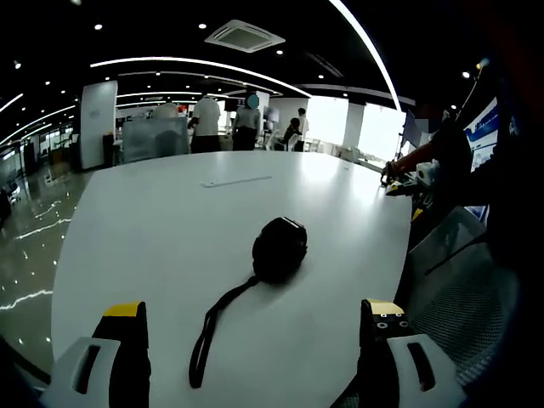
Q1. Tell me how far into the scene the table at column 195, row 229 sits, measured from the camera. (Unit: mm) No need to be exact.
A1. 351

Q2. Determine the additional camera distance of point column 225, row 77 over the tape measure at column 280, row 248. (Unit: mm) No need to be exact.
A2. 4213

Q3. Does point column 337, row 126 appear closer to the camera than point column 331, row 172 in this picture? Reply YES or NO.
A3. NO.

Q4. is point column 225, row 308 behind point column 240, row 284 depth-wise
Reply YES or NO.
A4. NO.

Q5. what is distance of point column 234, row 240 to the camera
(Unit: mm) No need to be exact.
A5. 340

